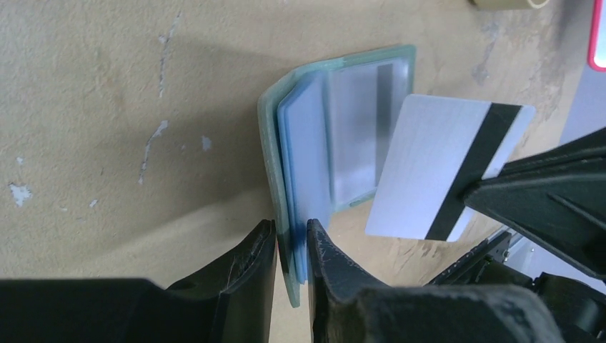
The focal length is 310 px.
- depth separation the spot at (269, 75) to the spot at (466, 252): 273 millimeters
- the spot at (114, 260)-to-spot at (554, 305) depth gap: 219 millimeters
- the spot at (398, 254) depth estimate: 307 millimeters
- the spot at (531, 78) camera distance: 373 millimeters
- the spot at (537, 58) z distance from camera: 365 millimeters
- spatial distance the spot at (398, 254) to the spot at (554, 305): 221 millimeters
